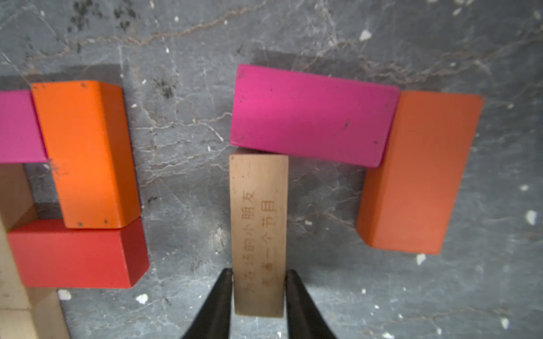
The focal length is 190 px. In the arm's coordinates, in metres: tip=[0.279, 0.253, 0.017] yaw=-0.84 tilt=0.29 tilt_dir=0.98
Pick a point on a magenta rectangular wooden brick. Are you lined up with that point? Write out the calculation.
Magenta rectangular wooden brick: pixel (311, 117)
Going straight down, the gripper lands at: (262, 278)
Offset right in the image ≈ 0.019 m
Offset up in the image ≈ 0.072 m
Image right, in the arm's axes = (cos(yaw), sin(yaw)) = (cos(-0.84), sin(-0.84)) = (0.667, -0.745)
Image up, in the arm's axes = (-sin(yaw), cos(yaw)) = (0.745, 0.667)
Move = offset right × image right + offset up × image up = 0.019 × (0.667, -0.745) + 0.072 × (0.745, 0.667) = (0.066, 0.034) m
New position = tip + move = (0.279, 0.253) + (0.066, 0.034) = (0.345, 0.287) m
Length of the move = √(0.066² + 0.034²) = 0.074 m
Lined up (within 0.02 m)? 0.074 ≥ 0.02, so no
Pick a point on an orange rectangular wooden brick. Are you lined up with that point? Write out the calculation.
Orange rectangular wooden brick: pixel (417, 173)
Going straight down, the gripper lands at: (262, 278)
Offset right in the image ≈ 0.063 m
Offset up in the image ≈ 0.052 m
Image right, in the arm's axes = (cos(yaw), sin(yaw)) = (cos(-0.84), sin(-0.84)) = (0.667, -0.745)
Image up, in the arm's axes = (-sin(yaw), cos(yaw)) = (0.745, 0.667)
Move = offset right × image right + offset up × image up = 0.063 × (0.667, -0.745) + 0.052 × (0.745, 0.667) = (0.081, -0.012) m
New position = tip + move = (0.279, 0.253) + (0.081, -0.012) = (0.360, 0.241) m
Length of the move = √(0.081² + (-0.012)²) = 0.082 m
Lined up (within 0.02 m)? 0.082 ≥ 0.02, so no
